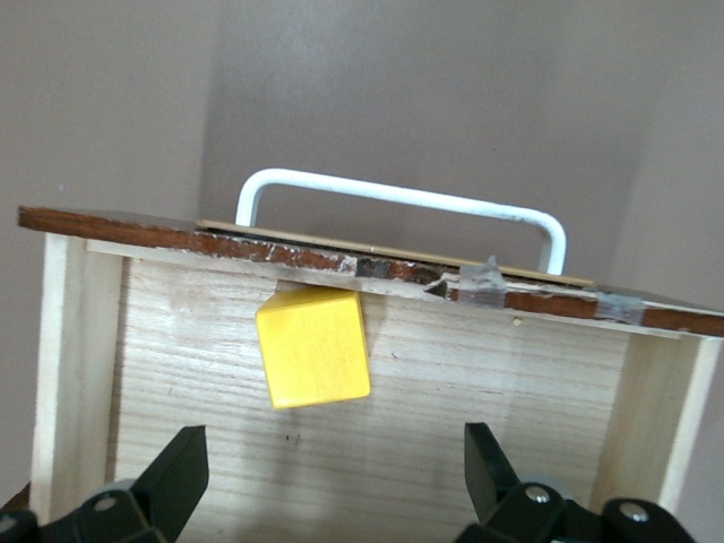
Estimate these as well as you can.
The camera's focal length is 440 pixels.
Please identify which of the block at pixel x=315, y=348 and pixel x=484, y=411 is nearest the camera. the block at pixel x=315, y=348
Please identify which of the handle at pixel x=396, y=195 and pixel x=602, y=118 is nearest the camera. the handle at pixel x=396, y=195
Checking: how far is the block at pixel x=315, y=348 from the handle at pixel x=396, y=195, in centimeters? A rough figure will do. 8 centimeters
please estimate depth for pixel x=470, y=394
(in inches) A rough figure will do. 10 inches
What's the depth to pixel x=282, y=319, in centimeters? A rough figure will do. 20 centimeters
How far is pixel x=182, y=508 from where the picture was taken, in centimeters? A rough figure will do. 13 centimeters
